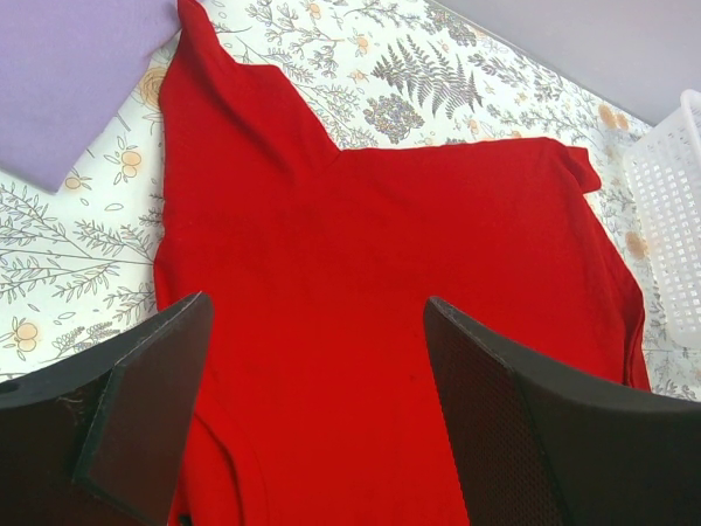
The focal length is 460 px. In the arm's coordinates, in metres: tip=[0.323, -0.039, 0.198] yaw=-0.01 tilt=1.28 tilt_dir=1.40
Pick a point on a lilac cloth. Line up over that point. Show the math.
Lilac cloth: at (55, 43)
Where the gripper would land: (182, 362)
Gap right in the image: about -0.110 m
Gap up in the image: about 0.194 m
Image right, in the arm's axes = (cos(yaw), sin(yaw)) = (cos(-0.01), sin(-0.01)) = (1.000, -0.010)
Image up, in the arm's axes = (-sin(yaw), cos(yaw)) = (0.010, 1.000)
Move = gap right * image right + gap up * image up = -0.110 * (1.000, -0.010) + 0.194 * (0.010, 1.000) = (-0.108, 0.195) m
Target = tip + move = (0.323, -0.039) + (-0.108, 0.195) = (0.215, 0.156) m
Distance to move = sqrt((-0.108)^2 + 0.195^2) = 0.223 m
Lined up before moving (within 0.02 m)? 0.223 >= 0.02, so no
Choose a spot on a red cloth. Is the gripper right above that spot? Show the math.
Red cloth: at (320, 246)
Where the gripper would land: (182, 362)
Gap right in the image: about 0.098 m
Gap up in the image: about 0.098 m
Image right, in the arm's axes = (cos(yaw), sin(yaw)) = (cos(-0.01), sin(-0.01)) = (1.000, -0.010)
Image up, in the arm's axes = (-sin(yaw), cos(yaw)) = (0.010, 1.000)
Move = gap right * image right + gap up * image up = 0.098 * (1.000, -0.010) + 0.098 * (0.010, 1.000) = (0.099, 0.097) m
Target = tip + move = (0.323, -0.039) + (0.099, 0.097) = (0.422, 0.058) m
Distance to move = sqrt(0.099^2 + 0.097^2) = 0.139 m
Lined up (within 0.02 m)? 0.139 >= 0.02, so no
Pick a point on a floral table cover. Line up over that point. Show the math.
Floral table cover: at (393, 70)
Where the gripper would land: (182, 362)
Gap right in the image: about 0.180 m
Gap up in the image: about 0.308 m
Image right, in the arm's axes = (cos(yaw), sin(yaw)) = (cos(-0.01), sin(-0.01)) = (1.000, -0.010)
Image up, in the arm's axes = (-sin(yaw), cos(yaw)) = (0.010, 1.000)
Move = gap right * image right + gap up * image up = 0.180 * (1.000, -0.010) + 0.308 * (0.010, 1.000) = (0.183, 0.306) m
Target = tip + move = (0.323, -0.039) + (0.183, 0.306) = (0.506, 0.267) m
Distance to move = sqrt(0.183^2 + 0.306^2) = 0.357 m
Lined up before moving (within 0.02 m)? 0.357 >= 0.02, so no
